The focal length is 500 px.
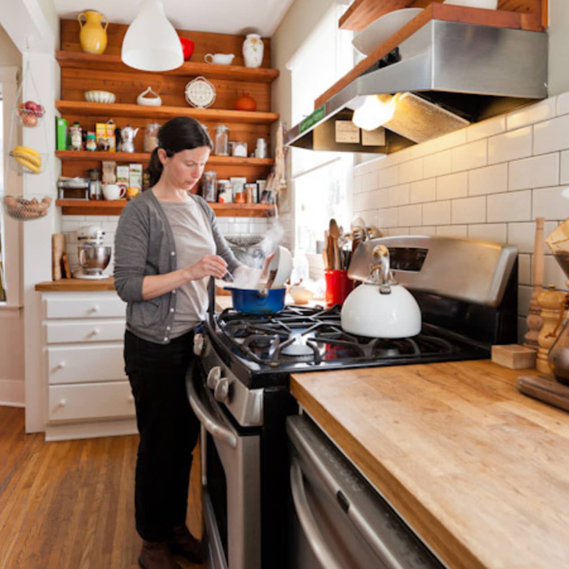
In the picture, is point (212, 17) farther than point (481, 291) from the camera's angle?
Yes

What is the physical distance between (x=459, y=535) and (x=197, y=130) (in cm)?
138

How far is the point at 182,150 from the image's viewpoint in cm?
155

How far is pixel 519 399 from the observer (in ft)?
2.83

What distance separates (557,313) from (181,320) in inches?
41.2

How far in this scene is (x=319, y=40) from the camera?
2.79m

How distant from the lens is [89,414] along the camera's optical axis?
293 centimetres

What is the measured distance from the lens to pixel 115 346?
9.71 ft

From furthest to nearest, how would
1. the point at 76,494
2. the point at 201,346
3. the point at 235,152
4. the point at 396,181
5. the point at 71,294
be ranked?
the point at 235,152 → the point at 71,294 → the point at 76,494 → the point at 396,181 → the point at 201,346

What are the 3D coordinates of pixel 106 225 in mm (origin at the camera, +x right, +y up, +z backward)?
(-1249, 416, -3476)

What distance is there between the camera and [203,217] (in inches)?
69.1

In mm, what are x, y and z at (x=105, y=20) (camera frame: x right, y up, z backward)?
(-1193, 1763, -3265)

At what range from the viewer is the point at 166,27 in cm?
213

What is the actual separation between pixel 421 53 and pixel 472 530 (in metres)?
1.00

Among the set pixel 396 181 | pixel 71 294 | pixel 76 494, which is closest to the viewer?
pixel 396 181

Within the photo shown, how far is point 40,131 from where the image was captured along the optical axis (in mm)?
2991

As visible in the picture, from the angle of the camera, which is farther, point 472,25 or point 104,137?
point 104,137

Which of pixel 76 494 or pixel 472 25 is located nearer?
pixel 472 25

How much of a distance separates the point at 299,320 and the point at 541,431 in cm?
93

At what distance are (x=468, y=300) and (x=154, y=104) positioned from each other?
8.97 ft

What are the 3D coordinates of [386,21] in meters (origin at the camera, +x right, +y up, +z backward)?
(0.28, 0.72, -1.36)

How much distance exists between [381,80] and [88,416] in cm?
256

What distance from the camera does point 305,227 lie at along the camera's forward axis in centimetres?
319
